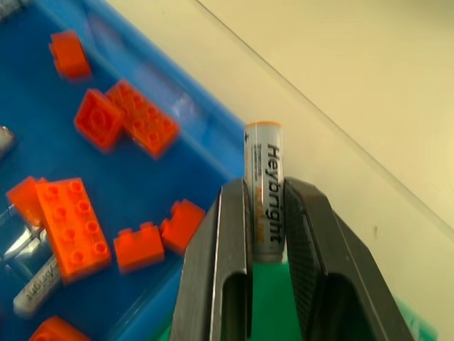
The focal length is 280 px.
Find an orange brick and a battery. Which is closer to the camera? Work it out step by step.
Orange brick: at (81, 250), depth: about 17.5 cm
Battery: at (264, 172), depth: about 9.2 cm
Compare the depths: 9.2 < 17.5
Closer: battery
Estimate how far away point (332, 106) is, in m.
0.265
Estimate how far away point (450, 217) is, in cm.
25.0
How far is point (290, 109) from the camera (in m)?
0.256
